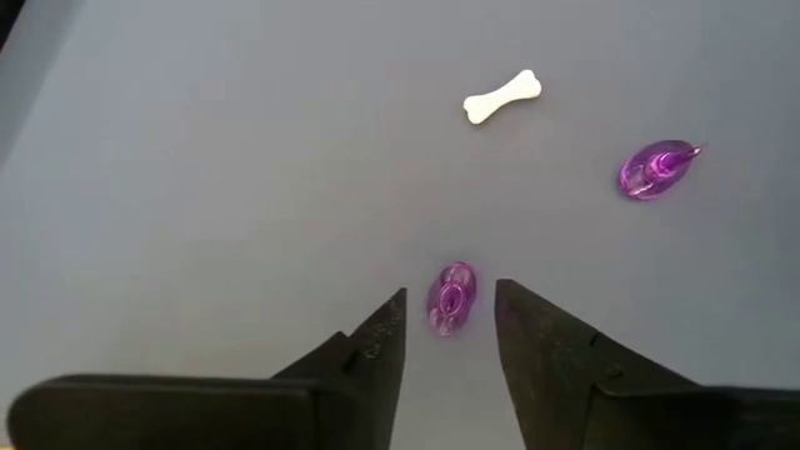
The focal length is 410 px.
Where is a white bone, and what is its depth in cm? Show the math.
Location: (523, 88)
Edge pixels: (468, 112), (537, 80)
Span in pixels = √((537 − 468)² + (112 − 80)²) = 76 px
Physical span ≈ 2.4 cm
Depth = focal length × physical span / span in pixels = 410 × 2.4 / 76 = 12.9 cm
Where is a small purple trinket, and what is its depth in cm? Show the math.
Location: (654, 169)
Edge pixels: (624, 192), (688, 144)
Span in pixels = √((688 − 624)² + (192 − 144)²) = 80 px
Physical span ≈ 2.4 cm
Depth = focal length × physical span / span in pixels = 410 × 2.4 / 80 = 12.3 cm
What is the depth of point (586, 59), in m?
0.133
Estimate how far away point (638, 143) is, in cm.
12.9
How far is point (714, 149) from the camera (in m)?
0.125
